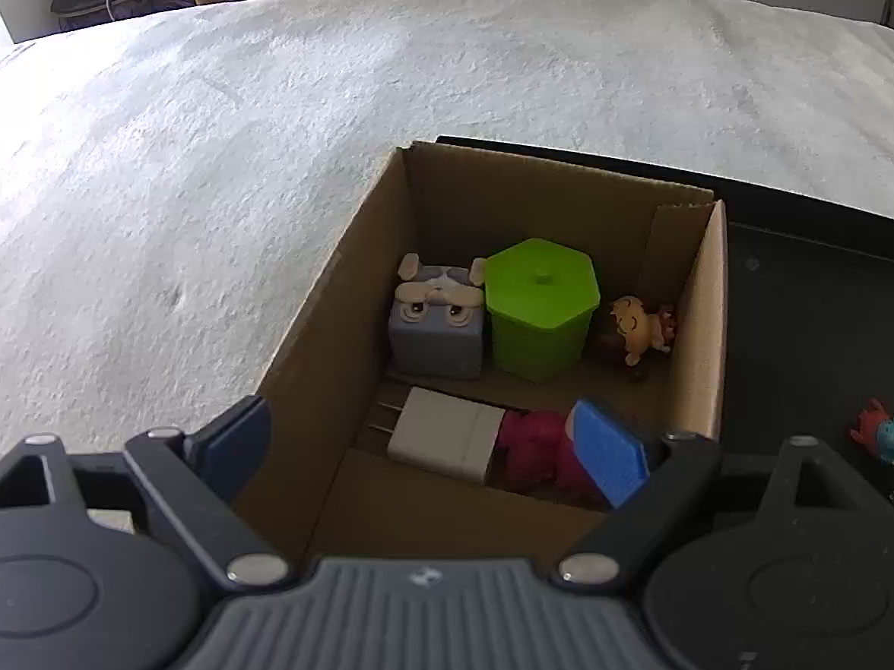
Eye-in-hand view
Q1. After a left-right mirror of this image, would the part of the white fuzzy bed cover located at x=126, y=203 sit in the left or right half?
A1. Right

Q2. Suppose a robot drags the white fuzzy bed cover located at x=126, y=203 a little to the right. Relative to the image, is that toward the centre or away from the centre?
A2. Toward the centre

